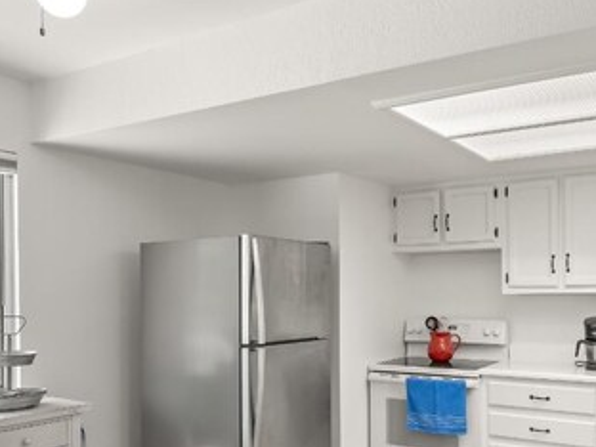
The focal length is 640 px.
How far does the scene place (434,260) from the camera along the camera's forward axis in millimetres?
4678

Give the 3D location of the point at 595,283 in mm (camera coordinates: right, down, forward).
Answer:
(1823, 367, 3755)

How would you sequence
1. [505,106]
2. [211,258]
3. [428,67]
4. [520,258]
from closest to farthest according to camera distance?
[428,67]
[505,106]
[211,258]
[520,258]

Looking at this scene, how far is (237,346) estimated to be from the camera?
326 centimetres

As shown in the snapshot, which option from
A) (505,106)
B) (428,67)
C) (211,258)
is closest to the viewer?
(428,67)

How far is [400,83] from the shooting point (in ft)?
7.70

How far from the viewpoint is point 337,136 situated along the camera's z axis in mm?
3152

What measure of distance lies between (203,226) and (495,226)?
1.96m

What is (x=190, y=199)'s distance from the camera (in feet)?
14.3

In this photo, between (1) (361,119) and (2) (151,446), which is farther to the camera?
(2) (151,446)

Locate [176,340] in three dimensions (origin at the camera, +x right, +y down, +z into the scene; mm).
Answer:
(-645, 642, 3484)

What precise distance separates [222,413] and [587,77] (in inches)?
90.5

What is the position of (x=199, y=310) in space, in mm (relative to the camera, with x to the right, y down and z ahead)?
(-510, 467, 3410)

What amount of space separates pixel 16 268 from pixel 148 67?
124cm

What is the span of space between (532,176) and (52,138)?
9.18ft

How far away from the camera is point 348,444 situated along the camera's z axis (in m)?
3.93

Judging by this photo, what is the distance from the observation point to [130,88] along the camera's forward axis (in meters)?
3.04

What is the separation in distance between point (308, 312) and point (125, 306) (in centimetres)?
108

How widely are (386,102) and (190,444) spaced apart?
2.07 m

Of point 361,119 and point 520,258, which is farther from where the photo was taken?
point 520,258

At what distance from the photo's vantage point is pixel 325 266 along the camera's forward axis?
3.83 metres

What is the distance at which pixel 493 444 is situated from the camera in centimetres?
367

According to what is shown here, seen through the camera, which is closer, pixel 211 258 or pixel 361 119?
pixel 361 119
